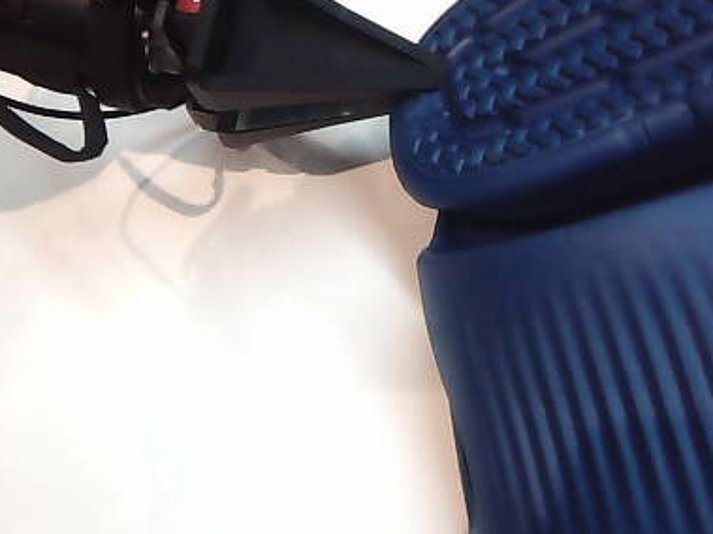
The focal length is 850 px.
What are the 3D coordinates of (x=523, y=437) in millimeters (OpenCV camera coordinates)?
(39, 40, 210)

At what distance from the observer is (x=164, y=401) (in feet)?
1.082

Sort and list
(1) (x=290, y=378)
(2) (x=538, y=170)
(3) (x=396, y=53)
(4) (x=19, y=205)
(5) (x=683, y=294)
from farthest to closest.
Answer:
(4) (x=19, y=205) → (1) (x=290, y=378) → (3) (x=396, y=53) → (2) (x=538, y=170) → (5) (x=683, y=294)

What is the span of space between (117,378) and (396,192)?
0.447 feet

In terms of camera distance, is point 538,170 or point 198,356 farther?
point 198,356

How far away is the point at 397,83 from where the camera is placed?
269 mm

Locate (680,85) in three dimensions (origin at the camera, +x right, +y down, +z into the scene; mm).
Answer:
(81, -46, 224)

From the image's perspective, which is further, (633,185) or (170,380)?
(170,380)

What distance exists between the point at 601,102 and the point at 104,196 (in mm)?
255

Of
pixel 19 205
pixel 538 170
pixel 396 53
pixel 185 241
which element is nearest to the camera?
pixel 538 170

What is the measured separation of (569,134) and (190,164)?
20.7 cm

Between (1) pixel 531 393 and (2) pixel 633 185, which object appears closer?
(1) pixel 531 393

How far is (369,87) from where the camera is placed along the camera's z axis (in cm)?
26.7

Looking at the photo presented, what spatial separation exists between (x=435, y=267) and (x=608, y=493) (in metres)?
0.074

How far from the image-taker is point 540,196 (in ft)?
0.801

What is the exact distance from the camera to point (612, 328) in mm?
196

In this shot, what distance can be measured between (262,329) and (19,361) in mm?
124

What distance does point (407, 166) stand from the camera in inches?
10.38

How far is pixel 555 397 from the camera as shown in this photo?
0.203 m

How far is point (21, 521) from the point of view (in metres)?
0.328

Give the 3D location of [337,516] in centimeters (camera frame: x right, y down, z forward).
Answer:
(-0.6, 8.0, 27.8)

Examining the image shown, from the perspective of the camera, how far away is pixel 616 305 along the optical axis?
0.641ft
